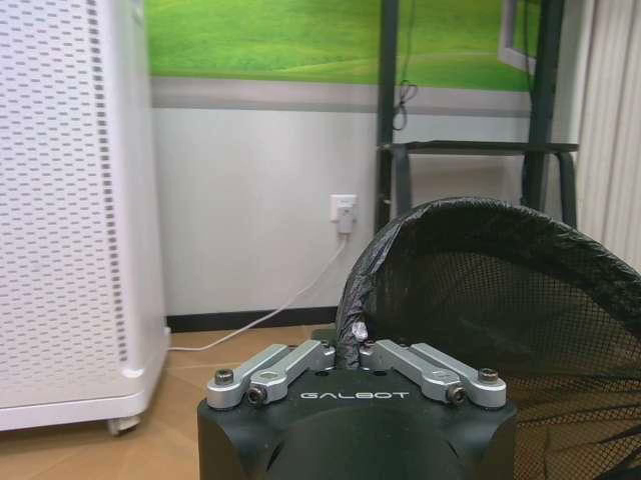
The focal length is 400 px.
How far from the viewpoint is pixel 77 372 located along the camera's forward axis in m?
0.70

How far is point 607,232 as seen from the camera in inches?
51.68

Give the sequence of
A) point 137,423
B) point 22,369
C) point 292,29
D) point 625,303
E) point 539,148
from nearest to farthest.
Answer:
point 625,303 → point 22,369 → point 137,423 → point 539,148 → point 292,29

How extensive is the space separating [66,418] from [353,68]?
3.738 feet

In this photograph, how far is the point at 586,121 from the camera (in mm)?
1227

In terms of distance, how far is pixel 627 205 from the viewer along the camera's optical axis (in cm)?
130.3

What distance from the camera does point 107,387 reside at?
0.72m

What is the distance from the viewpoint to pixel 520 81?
51.76 inches

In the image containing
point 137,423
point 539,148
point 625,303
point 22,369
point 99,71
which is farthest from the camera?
point 539,148

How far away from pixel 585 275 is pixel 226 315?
3.742 ft

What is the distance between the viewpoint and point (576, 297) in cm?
26.1

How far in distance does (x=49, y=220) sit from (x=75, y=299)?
141mm

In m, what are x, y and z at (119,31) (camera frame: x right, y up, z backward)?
(-0.343, 0.362, -0.654)

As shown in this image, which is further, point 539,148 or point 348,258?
point 348,258

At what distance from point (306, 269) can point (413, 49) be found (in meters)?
0.77

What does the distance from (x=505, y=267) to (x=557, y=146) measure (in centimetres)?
96.6

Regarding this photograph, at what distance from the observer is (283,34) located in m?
1.15

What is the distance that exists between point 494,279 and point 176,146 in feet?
3.54

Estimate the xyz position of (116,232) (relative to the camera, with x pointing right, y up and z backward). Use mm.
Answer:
(-359, 24, -679)

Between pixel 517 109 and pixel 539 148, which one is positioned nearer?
pixel 539 148

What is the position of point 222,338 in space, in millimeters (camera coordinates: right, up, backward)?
(-310, -285, -1209)

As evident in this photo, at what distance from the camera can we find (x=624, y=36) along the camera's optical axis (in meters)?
1.20

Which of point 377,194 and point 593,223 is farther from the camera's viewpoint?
point 593,223
